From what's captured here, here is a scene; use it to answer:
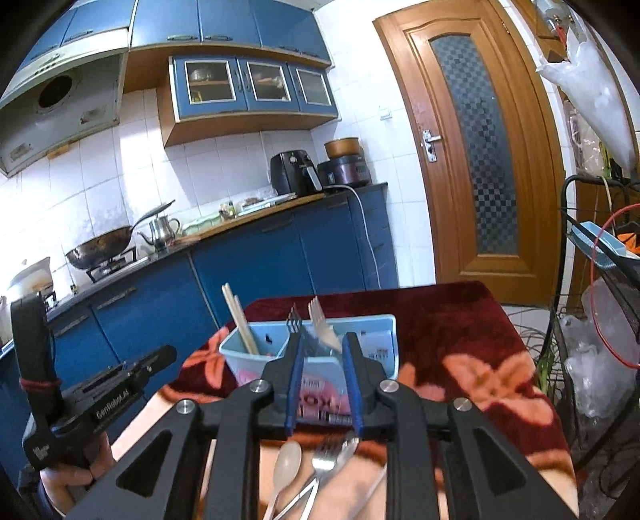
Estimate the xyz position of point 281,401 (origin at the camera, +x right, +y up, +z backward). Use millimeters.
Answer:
(-13, -41, -74)

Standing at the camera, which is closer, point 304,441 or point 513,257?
point 304,441

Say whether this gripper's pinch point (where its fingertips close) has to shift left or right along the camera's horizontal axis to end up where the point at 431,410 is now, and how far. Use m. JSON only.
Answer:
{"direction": "right", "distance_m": 0.036}

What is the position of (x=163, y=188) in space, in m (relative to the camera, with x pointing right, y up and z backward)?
(-0.804, 0.457, -1.008)

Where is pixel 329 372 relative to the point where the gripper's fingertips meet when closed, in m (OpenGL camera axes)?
(0.006, -0.048, -0.079)

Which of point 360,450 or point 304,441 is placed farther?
point 304,441

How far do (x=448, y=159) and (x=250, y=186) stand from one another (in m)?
1.140

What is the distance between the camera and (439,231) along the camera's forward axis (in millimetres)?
1272

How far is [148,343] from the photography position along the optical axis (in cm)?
62.5

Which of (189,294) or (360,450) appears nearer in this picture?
(360,450)

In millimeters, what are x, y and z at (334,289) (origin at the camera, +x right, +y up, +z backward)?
(67, -55, -1220)

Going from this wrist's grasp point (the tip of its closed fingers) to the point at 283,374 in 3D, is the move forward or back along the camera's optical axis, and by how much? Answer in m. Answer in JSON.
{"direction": "back", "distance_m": 0.041}

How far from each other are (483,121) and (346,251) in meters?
1.046

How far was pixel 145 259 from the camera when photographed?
2.162 feet

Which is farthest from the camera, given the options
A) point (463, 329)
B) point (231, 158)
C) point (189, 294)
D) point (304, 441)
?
point (231, 158)

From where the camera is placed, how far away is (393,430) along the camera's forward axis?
6.2 cm

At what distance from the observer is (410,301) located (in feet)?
1.475

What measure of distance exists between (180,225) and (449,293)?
46.89 inches

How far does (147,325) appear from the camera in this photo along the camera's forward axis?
62.3cm

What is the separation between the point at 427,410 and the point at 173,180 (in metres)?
1.377

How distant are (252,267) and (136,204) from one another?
0.731 meters

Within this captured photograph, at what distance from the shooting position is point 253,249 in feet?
2.885

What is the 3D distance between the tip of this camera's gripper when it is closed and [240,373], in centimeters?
17.2

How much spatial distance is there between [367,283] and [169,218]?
1152 mm

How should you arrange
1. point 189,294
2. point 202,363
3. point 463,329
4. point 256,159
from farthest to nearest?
point 256,159 > point 189,294 > point 202,363 > point 463,329

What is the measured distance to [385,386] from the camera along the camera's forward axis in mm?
76

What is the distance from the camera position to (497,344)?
26.9 cm
